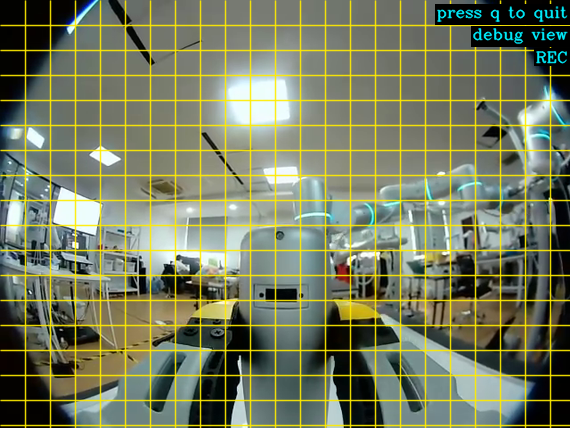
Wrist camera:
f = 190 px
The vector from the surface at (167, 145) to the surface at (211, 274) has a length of 2.00 m.
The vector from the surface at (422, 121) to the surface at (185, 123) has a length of 3.14 m.
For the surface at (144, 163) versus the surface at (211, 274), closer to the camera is the surface at (211, 274).
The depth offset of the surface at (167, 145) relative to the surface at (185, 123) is 0.34 m.
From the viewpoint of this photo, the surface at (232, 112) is 1.89 m away.
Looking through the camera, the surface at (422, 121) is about 1.83 m away.
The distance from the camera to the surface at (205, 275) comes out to 2.07 m.
